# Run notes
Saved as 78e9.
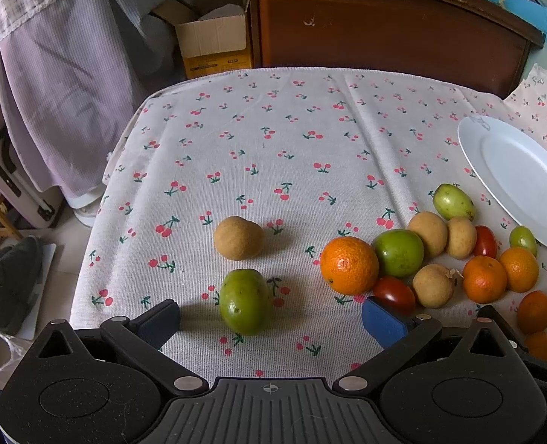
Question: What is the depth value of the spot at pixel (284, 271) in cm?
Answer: 16.7

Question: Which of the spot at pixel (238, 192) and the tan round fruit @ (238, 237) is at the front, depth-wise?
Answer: tan round fruit @ (238, 237)

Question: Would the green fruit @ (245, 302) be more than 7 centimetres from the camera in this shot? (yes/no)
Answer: Yes

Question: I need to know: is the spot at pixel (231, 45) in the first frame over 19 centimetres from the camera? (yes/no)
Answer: Yes

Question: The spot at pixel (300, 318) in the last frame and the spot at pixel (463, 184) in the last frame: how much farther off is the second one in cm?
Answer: 6.5

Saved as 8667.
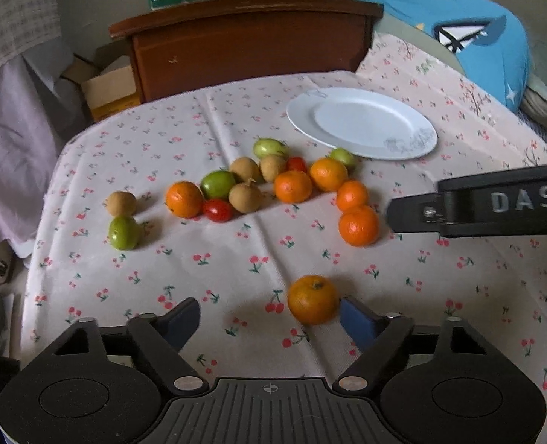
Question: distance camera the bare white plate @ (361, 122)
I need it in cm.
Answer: 35.0

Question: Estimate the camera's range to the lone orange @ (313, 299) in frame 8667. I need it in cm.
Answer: 15.7

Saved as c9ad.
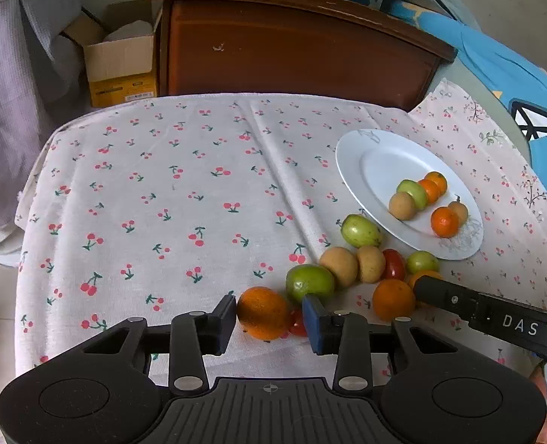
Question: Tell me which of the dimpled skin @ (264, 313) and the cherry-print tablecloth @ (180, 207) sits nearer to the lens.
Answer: dimpled skin

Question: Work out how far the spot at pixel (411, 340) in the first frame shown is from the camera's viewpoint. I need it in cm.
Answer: 7.6

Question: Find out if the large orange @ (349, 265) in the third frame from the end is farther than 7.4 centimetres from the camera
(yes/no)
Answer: Yes

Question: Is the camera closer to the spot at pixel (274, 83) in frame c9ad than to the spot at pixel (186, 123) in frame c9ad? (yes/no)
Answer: No

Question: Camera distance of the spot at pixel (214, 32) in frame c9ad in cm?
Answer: 28.5

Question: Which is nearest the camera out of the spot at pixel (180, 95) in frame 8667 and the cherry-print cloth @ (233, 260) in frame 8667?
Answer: cherry-print cloth @ (233, 260) in frame 8667

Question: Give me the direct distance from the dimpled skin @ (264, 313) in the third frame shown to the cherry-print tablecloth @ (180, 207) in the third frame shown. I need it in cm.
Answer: 12.2

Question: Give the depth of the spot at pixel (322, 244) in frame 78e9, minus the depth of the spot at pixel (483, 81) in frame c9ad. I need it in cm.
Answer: -14.3

